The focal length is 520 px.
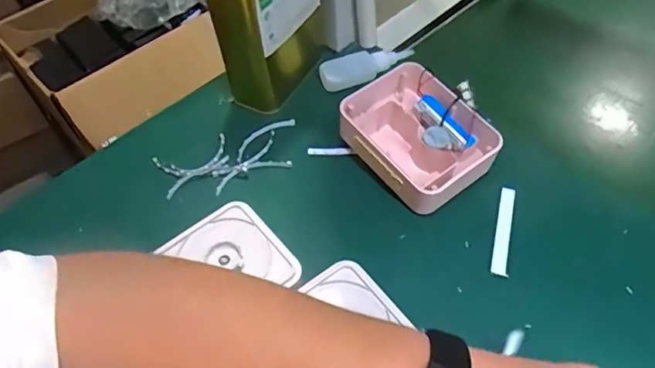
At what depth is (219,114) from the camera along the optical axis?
544 millimetres

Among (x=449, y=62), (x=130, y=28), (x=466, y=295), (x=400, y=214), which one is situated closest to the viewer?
(x=466, y=295)

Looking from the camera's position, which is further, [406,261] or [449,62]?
[449,62]

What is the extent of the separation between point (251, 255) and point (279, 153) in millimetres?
142

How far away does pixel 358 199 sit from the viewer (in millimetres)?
499

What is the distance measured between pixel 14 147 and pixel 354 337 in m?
1.390

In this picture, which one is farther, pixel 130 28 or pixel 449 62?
pixel 130 28

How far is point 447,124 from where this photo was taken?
0.489m

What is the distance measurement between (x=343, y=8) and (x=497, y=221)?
27.8 cm

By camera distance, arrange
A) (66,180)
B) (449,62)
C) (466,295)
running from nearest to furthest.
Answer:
(466,295), (66,180), (449,62)

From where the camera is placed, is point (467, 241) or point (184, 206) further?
point (184, 206)

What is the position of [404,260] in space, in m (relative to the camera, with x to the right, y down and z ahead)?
(0.067, 0.067, 0.460)

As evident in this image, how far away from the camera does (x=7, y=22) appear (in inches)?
53.64

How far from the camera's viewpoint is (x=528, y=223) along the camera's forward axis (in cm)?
45.7

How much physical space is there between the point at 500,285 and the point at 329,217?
167 millimetres

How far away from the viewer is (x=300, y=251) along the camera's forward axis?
20.15 inches

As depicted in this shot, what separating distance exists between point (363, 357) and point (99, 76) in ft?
3.536

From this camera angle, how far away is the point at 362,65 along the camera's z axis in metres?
0.571

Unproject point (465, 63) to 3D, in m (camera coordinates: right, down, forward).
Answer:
(0.180, -0.157, 0.684)

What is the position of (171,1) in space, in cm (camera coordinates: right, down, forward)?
(-39.3, -45.9, 131.8)

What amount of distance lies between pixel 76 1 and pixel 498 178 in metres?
1.267

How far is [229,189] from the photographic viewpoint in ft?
1.673

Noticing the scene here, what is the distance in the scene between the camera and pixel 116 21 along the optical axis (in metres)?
1.335
